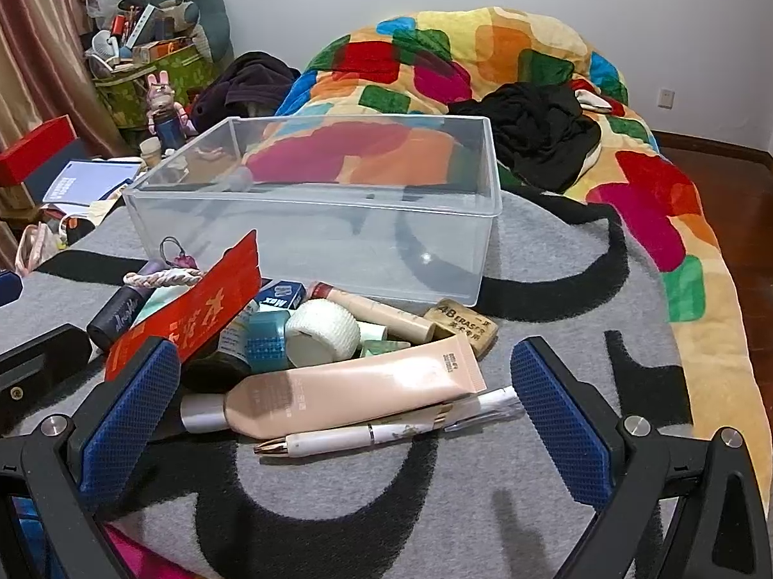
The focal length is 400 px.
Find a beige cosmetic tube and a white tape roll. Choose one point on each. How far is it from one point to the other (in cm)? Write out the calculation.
Beige cosmetic tube: pixel (355, 391), depth ≈ 17.0 cm
White tape roll: pixel (323, 333), depth ≈ 18.6 cm
Difference in the image plane ≈ 2.8 cm
Depth difference = 18.6 - 17.0 = 1.6 cm
Total distance = √(difference in the image plane² + depth difference²) = √(2.8² + 1.6²) = 3.2 cm
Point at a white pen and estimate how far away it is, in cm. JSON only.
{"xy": [440, 416], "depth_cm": 16.6}
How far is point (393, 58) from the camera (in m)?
0.850
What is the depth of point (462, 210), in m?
0.201
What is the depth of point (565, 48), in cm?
77.2
